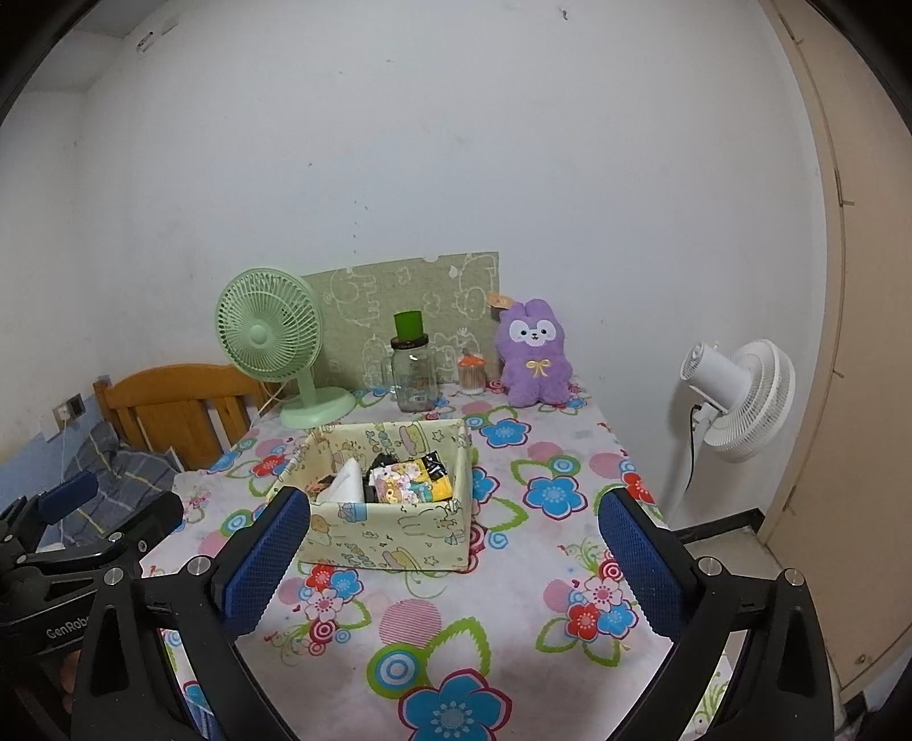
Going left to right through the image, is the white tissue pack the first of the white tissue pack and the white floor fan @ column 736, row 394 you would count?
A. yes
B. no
A
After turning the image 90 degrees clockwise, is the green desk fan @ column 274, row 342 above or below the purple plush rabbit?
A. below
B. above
B
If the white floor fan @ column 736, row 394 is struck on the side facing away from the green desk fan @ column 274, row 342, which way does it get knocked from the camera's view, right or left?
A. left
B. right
A
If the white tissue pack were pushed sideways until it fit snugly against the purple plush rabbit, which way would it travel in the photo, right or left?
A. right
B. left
A
